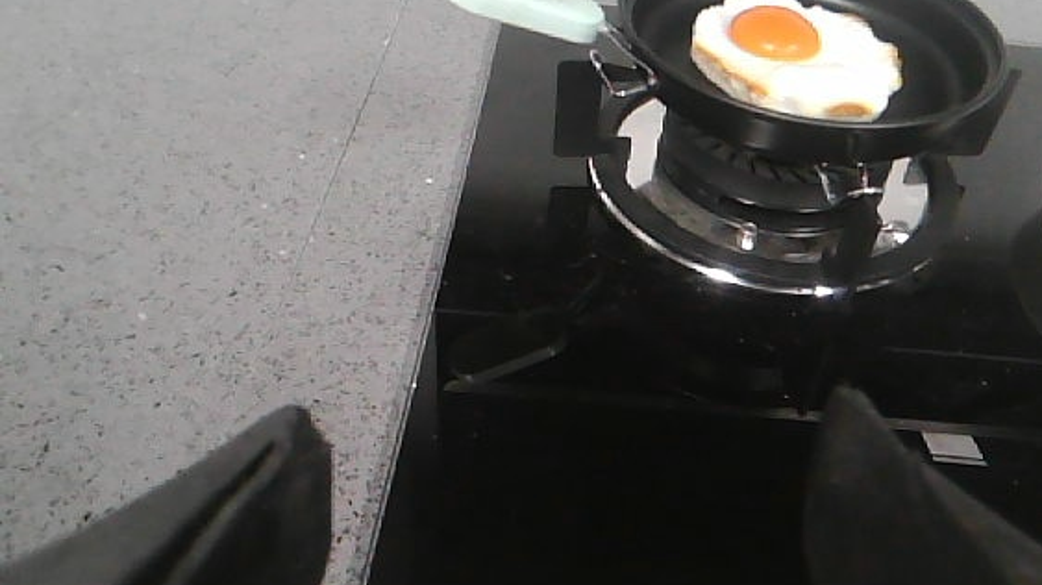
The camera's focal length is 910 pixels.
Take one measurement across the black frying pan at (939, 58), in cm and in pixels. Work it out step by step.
Physical size ≈ 20.2 cm
Edge pixels: (514, 25), (1014, 70)
Size in pixels = √((1014 - 514)² + (70 - 25)²) = 502 px
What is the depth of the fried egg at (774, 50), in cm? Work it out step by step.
Physical size ≈ 9.3 cm
Edge pixels: (692, 28), (900, 85)
Size in pixels = √((900 - 692)² + (85 - 28)²) = 216 px
Distance = focal length × physical size / size in pixels = 910 × 9.3 / 216 = 39.2 cm
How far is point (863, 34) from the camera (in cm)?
41.6
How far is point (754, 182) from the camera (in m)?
0.392
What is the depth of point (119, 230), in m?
0.389
